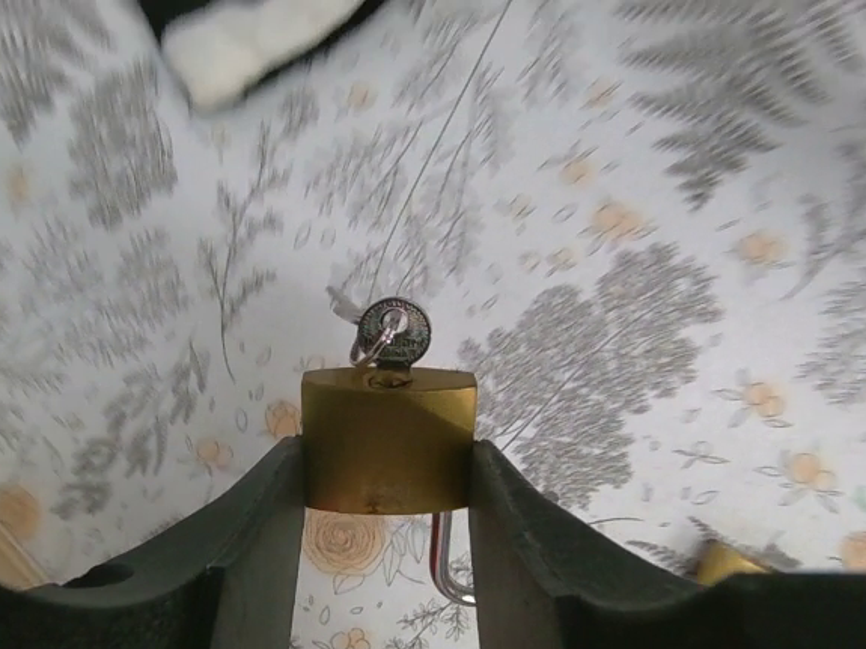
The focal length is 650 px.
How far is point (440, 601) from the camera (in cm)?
28.9
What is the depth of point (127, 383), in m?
0.296
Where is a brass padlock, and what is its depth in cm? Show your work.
Location: (389, 413)
Endpoints: (389, 298), (389, 514)
Apparent span = 514 - 298 = 216 px
Actual span ≈ 4.6 cm
Distance from the camera = focal length · actual span / apparent span = 650 · 4.6 / 216 = 13.8 cm
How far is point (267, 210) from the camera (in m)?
0.283
